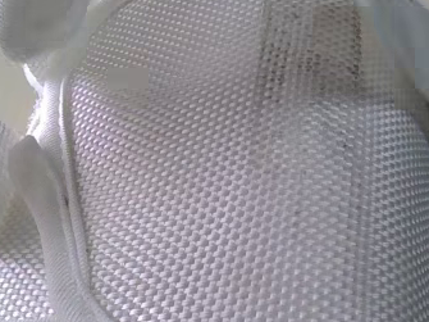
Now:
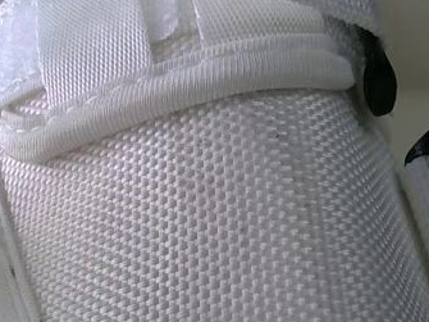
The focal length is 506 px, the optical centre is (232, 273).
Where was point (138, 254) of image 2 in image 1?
[196, 212]
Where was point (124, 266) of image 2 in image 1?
[180, 219]
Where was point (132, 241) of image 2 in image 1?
[192, 200]
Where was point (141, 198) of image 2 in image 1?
[209, 165]
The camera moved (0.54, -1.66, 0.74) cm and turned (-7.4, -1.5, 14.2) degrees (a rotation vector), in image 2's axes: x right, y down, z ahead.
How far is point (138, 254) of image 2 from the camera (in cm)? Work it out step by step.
Same point in image 1: (196, 212)
Lens distortion: small
With the camera's turn undone = (196, 212) rotated by (7.4, 1.5, -14.2) degrees = (186, 155)
Disparity in y = 155 - 254 = -99 px
Pixels from centre = 155 - 273 = -118 px
Depth = (focal length * move down - pixels from centre * move ahead) / disparity = (506 * (-1.66) - (-118) * 0.74) / (-99) = (-839.96 - (-87.32)) / (-99) = -752.64 / (-99) = 7.6 cm
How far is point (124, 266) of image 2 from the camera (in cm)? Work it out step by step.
Same point in image 1: (180, 219)
Lens distortion: small
With the camera's turn undone = (180, 219) rotated by (7.4, 1.5, -14.2) degrees = (172, 166)
Disparity in y = 166 - 266 = -100 px
Pixels from centre = 166 - 273 = -107 px
Depth = (focal length * move down - pixels from centre * move ahead) / disparity = (506 * (-1.66) - (-107) * 0.74) / (-100) = (-839.96 - (-79.18)) / (-100) = -760.78 / (-100) = 7.6 cm
